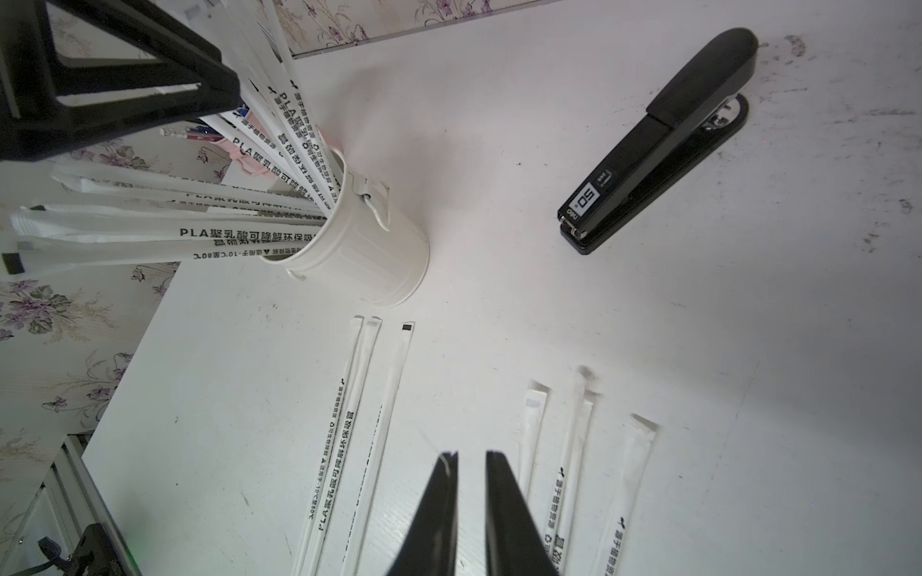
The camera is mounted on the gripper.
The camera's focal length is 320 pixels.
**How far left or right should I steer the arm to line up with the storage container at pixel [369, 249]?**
I'd say 0.076m to the left.

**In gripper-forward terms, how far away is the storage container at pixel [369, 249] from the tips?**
About 0.175m, forward only.

